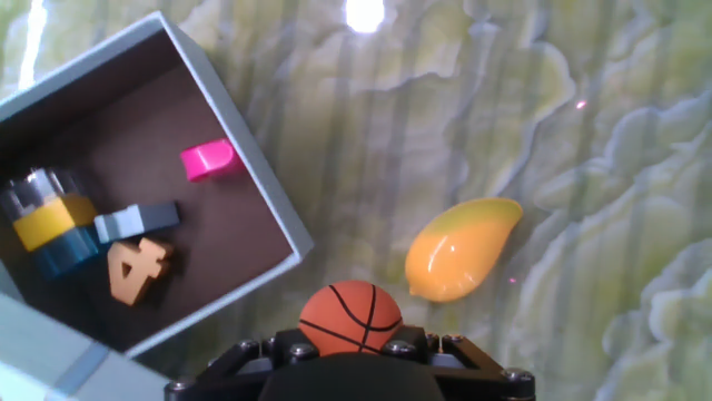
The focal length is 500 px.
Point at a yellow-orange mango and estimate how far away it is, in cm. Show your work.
Position in the image: (458, 251)
Edges: (427, 298), (484, 199)
Apparent size = √((484 - 427)² + (298 - 199)²) = 114 px
Actual size ≈ 6.9 cm
Distance = focal length · actual size / apparent size = 500 · 6.9 / 114 = 30.3 cm
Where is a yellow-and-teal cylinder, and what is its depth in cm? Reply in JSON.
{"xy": [50, 227], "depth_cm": 29.3}
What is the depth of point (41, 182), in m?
0.295
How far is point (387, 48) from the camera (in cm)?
32.4
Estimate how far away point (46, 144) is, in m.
0.322
